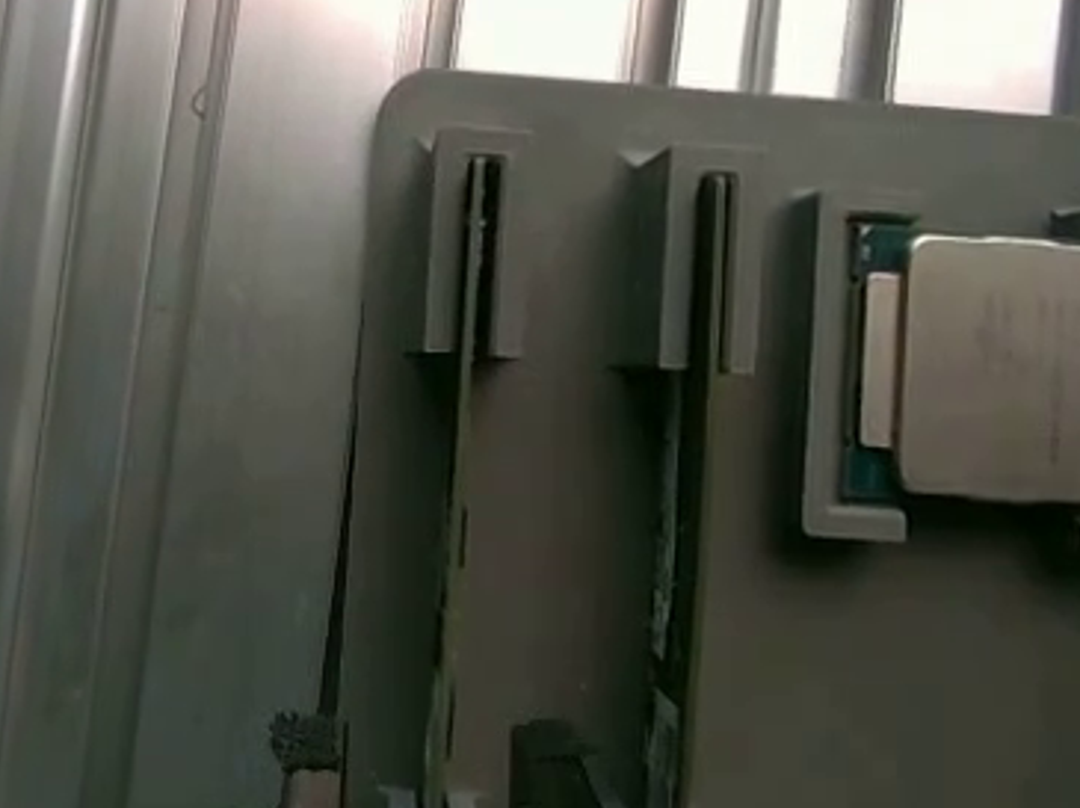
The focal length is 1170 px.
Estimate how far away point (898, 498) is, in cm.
19.1
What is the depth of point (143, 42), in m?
0.209
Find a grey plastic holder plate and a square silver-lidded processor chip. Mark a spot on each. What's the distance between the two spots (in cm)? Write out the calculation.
Grey plastic holder plate: pixel (998, 705), depth ≈ 20.0 cm
Square silver-lidded processor chip: pixel (1016, 327), depth ≈ 18.9 cm
Difference across the image ≈ 6.6 cm
Depth difference = 20.0 - 18.9 = 1.1 cm
Total distance = √(difference across the image² + depth difference²) = √(6.6² + 1.1²) = 6.7 cm
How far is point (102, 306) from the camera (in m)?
0.207
